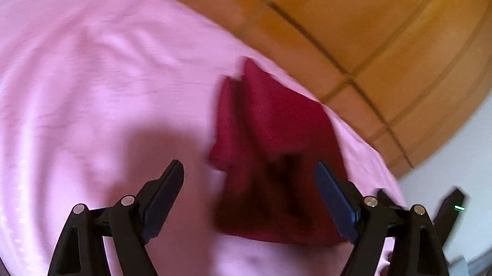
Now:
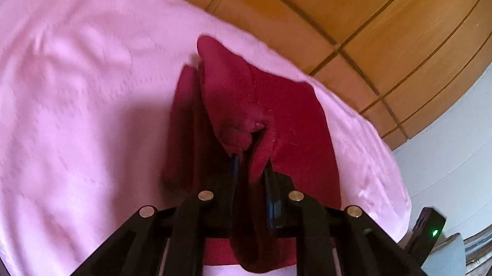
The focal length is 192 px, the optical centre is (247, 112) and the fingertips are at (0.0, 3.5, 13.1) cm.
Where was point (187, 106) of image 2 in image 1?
[229, 107]
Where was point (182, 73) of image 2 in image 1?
[222, 82]
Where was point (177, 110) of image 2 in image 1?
[219, 109]
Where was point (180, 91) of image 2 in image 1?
[223, 96]
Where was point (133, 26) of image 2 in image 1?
[178, 38]
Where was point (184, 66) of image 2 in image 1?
[224, 77]
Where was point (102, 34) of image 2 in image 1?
[153, 39]
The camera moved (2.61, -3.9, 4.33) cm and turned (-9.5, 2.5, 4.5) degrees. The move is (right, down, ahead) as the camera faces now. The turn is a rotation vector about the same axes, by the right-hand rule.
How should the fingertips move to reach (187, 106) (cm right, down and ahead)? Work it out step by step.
In image 1: (229, 107)
Lens distortion: too large to triangulate
Estimated depth ≈ 19.9 cm
Right of the camera ≈ -6.4 cm
Down from the camera ≈ -0.6 cm
Offset = (right, down, depth) − fingertips = (-6.4, -0.6, 19.9) − (0.0, 3.5, 13.1) = (-6.4, -4.1, 6.8) cm
Is that point where the fingertips would close? no
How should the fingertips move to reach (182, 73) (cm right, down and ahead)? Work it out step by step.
In image 1: (222, 82)
Lens distortion: too large to triangulate
Estimated depth ≈ 23.0 cm
Right of the camera ≈ -8.3 cm
Down from the camera ≈ -5.0 cm
Offset = (right, down, depth) − fingertips = (-8.3, -5.0, 23.0) − (0.0, 3.5, 13.1) = (-8.3, -8.5, 9.9) cm
Is that point where the fingertips would close? no
